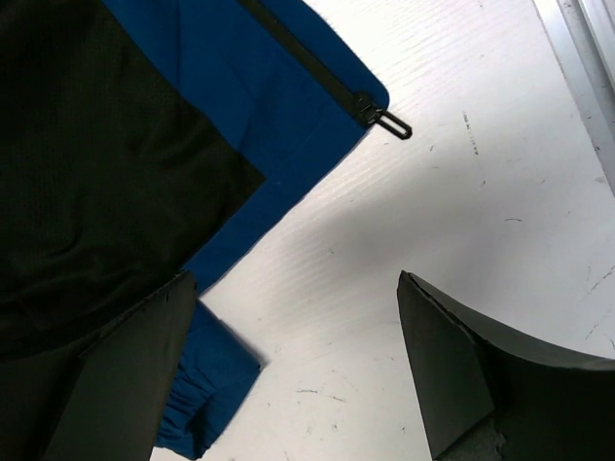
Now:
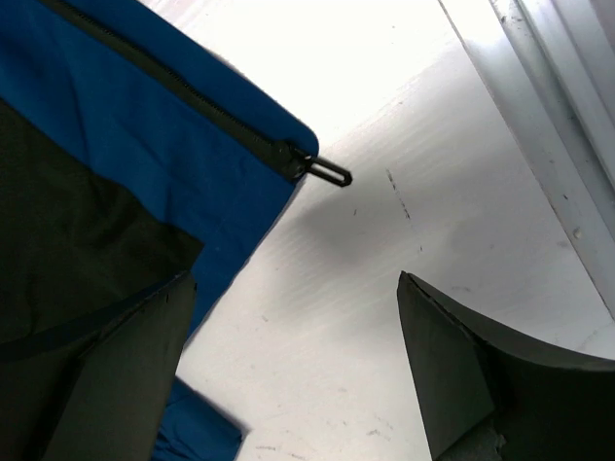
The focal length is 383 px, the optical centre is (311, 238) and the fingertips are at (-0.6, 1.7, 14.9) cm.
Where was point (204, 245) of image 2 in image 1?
[266, 179]
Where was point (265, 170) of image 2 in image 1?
[342, 115]
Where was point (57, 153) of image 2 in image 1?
[150, 75]
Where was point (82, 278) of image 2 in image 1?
[140, 198]
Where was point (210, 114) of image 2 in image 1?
[305, 60]
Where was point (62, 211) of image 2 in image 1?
[140, 128]
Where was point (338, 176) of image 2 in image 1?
[400, 129]
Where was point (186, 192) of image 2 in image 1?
[263, 126]
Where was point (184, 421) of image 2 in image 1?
[205, 347]
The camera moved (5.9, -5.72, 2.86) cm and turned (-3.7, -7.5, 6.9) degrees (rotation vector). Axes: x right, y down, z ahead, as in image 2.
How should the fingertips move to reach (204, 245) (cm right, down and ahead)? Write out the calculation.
Match in image 1: (266, 179)
Lens distortion: small
With the camera's turn undone = (266, 179) rotated by (3.7, 7.5, -6.9) degrees = (308, 157)
Disparity in x = 308 - 204 = 104 px
Pixels from centre = 308 - 311 = -3 px
Depth = (focal length × move right - pixels from centre × move ahead) / disparity = (383 × 5.9 - (-3) × 2.86) / 104 = (2259.7 - (-8.58)) / 104 = 2268.28 / 104 = 21.8 cm
Right of the camera = (x - centre x) × depth / focal length = (204 - 311) × 21.8 / 383 = -6.1 cm
Down from the camera = (y - centre y) × depth / focal length = (245 - 238) × 21.8 / 383 = 0.4 cm
From the fingertips = (right, down, depth) - fingertips = (-6.1, 0.4, 21.8) - (-0.6, 1.7, 14.9) = (-5.5, -1.3, 6.9) cm
Between the fingers? no
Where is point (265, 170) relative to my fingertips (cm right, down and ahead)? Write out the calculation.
Match in image 1: (342, 115)
Lens distortion: small
With the camera's turn undone = (342, 115) rotated by (3.7, 7.5, -6.9) degrees = (377, 79)
Disparity in x = 377 - 265 = 112 px
Pixels from centre = 377 - 311 = 66 px
Depth = (focal length × move right - pixels from centre × move ahead) / disparity = (383 × 5.9 - 66 × 2.86) / 112 = (2259.7 - 188.76) / 112 = 2070.94 / 112 = 18.5 cm
Right of the camera = (x - centre x) × depth / focal length = (265 - 311) × 18.5 / 383 = -2.2 cm
Down from the camera = (y - centre y) × depth / focal length = (170 - 238) × 18.5 / 383 = -3.3 cm
From the fingertips = (right, down, depth) - fingertips = (-2.2, -3.3, 18.5) - (-0.6, 1.7, 14.9) = (-1.6, -5.0, 3.6) cm
Between the fingers? no
